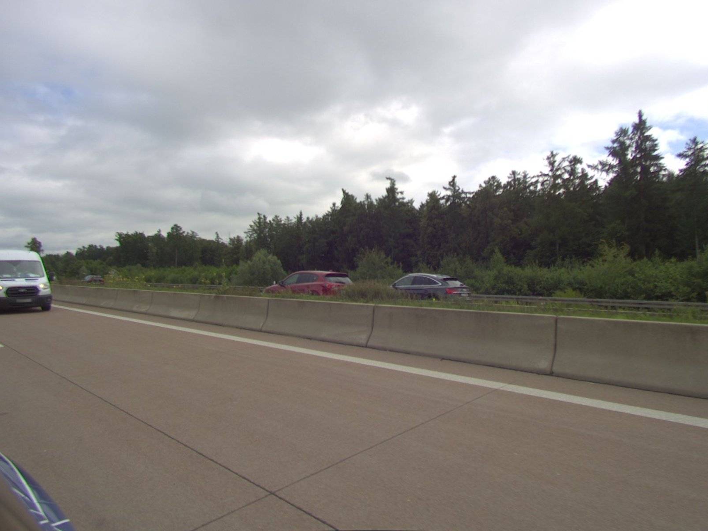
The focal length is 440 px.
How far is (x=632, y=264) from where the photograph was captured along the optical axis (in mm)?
41788

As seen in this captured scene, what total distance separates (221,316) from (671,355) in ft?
34.1

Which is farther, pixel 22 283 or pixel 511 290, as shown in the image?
pixel 22 283

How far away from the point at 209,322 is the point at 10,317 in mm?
8502

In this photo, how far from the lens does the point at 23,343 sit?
387 inches

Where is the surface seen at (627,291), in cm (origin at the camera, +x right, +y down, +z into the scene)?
(2594, 243, 4067)

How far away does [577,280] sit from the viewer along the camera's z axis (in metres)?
45.1

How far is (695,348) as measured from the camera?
5020 mm

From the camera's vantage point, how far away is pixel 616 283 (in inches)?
1624

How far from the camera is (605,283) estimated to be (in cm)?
4120

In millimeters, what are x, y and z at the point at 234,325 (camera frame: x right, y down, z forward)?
(-3105, 1533, 11661)

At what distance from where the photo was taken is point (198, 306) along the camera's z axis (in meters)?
13.4

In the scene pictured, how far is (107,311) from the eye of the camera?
57.8ft

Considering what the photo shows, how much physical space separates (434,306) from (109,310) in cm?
1501

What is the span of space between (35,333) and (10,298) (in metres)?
10.6

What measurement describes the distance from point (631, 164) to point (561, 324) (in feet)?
277

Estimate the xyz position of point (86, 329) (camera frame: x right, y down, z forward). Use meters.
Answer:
(-7.02, 1.64, 11.99)

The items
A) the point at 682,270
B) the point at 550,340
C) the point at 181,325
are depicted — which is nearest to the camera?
the point at 550,340

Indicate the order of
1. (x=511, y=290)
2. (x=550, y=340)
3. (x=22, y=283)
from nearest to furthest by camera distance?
(x=550, y=340) → (x=511, y=290) → (x=22, y=283)

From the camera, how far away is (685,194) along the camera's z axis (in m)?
67.8

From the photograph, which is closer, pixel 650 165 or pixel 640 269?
pixel 640 269

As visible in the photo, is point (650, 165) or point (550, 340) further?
point (650, 165)

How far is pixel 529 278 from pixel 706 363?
48.3m
